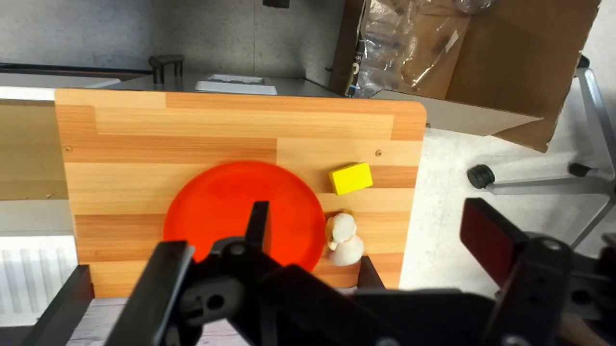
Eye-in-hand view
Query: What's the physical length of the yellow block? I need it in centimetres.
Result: Measured along its longest side, the yellow block is about 4.8 cm.
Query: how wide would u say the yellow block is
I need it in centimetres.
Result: The yellow block is approximately 3.2 cm in width.
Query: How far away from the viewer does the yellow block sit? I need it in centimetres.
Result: Along the camera's viewing axis, the yellow block is 40.8 cm out.
